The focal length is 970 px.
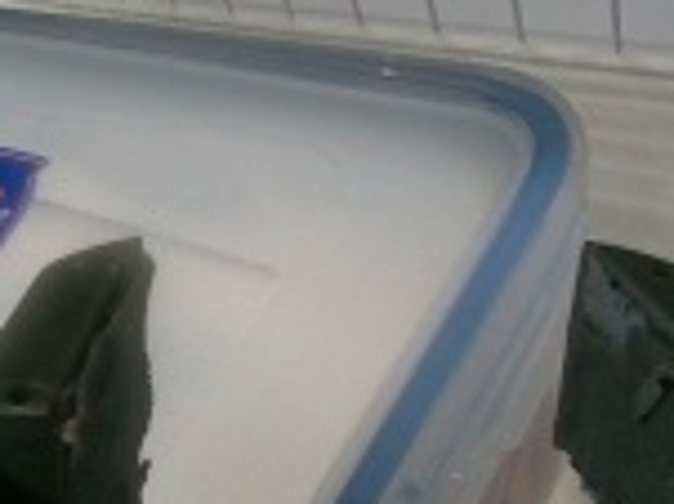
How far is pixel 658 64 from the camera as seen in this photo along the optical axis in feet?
0.785

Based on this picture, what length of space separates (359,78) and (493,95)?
0.025 metres

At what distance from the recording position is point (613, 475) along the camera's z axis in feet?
0.309

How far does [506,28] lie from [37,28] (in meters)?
0.124

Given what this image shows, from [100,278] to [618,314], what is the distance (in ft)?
0.162

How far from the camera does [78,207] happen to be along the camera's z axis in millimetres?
178

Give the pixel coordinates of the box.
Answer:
[261,376]

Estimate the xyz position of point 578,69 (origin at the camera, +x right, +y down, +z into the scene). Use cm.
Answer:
(5.9, -4.5, 24.6)

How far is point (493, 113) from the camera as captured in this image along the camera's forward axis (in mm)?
163

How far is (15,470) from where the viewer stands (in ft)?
0.231

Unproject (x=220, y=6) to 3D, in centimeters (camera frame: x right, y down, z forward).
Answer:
(-3.9, -8.2, 32.5)

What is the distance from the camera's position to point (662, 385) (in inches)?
3.35

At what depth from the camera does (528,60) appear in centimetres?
25.4

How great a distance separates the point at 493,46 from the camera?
262mm
